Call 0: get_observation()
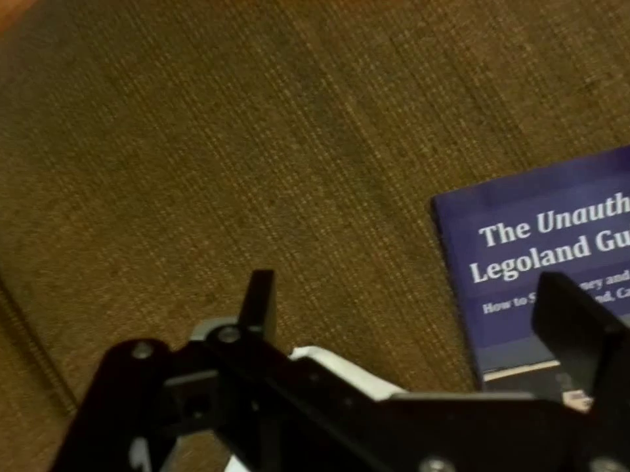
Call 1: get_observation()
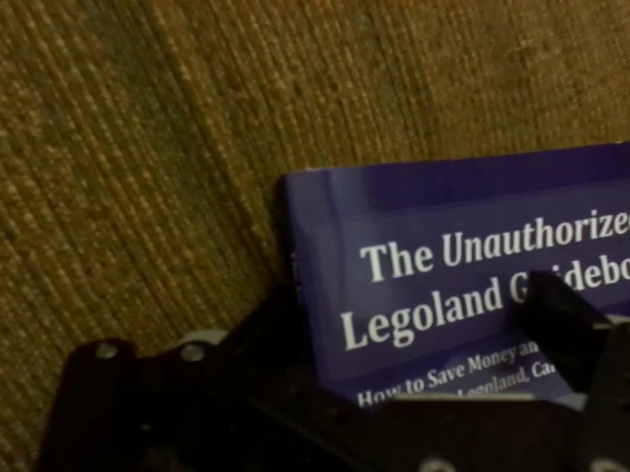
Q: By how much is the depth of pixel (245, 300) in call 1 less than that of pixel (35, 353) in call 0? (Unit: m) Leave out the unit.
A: 0.174
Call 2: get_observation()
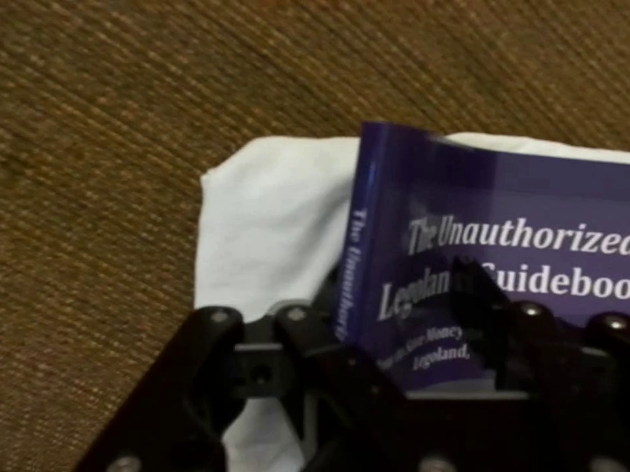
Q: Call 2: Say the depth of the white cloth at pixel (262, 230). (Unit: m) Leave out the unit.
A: 0.156
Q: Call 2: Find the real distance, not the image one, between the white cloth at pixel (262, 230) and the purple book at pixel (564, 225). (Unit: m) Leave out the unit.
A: 0.106
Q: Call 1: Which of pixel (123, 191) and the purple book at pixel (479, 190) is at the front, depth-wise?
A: pixel (123, 191)
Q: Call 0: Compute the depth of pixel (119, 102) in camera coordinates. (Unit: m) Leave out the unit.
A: 0.297
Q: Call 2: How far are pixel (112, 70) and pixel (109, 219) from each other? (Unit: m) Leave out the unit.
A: 0.048
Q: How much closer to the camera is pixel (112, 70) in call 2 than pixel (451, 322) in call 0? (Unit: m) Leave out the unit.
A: 0.118
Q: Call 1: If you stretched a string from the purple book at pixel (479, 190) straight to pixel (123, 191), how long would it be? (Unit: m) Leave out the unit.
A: 0.110
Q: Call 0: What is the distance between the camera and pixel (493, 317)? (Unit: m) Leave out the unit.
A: 0.265
